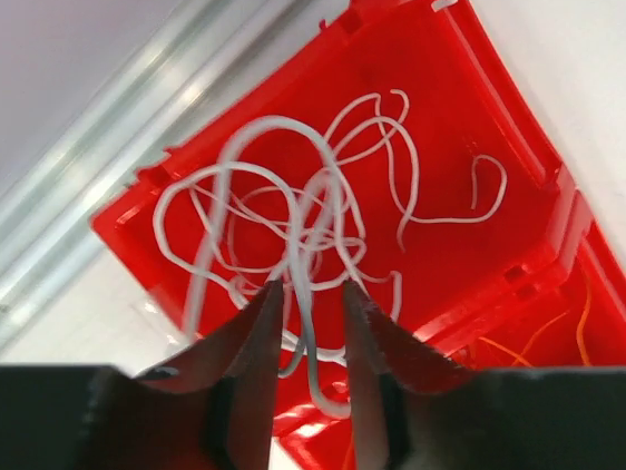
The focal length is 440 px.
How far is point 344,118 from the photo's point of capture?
228mm

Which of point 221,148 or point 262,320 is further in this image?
point 221,148

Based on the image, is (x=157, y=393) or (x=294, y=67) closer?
(x=157, y=393)

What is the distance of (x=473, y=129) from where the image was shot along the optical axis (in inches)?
8.85

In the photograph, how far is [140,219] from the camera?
0.550ft

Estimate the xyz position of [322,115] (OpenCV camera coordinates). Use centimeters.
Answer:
(0.5, -6.1, 22.3)

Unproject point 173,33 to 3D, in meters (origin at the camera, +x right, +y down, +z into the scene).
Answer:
(-0.079, -0.113, 0.247)

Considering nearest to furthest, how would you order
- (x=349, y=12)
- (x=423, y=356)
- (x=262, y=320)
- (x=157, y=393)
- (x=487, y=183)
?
(x=157, y=393) → (x=423, y=356) → (x=262, y=320) → (x=349, y=12) → (x=487, y=183)

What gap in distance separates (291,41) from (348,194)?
88mm

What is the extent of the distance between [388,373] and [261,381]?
0.100 feet

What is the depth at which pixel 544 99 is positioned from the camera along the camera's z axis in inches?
8.98

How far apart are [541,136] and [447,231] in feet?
0.21

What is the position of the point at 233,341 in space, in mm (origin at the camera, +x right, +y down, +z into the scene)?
(-17, 22, 92)

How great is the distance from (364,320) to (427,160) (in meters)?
0.15

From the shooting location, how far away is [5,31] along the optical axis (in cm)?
23.4

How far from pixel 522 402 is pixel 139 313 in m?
0.26

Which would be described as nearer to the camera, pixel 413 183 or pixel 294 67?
pixel 294 67

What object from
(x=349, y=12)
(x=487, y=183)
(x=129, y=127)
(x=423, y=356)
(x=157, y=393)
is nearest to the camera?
(x=157, y=393)

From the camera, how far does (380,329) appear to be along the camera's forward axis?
3.91 inches

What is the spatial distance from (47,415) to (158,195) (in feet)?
0.47

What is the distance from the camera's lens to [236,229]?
242 mm

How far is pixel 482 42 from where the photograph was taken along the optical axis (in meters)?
0.20

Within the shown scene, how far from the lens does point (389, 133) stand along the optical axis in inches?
8.99
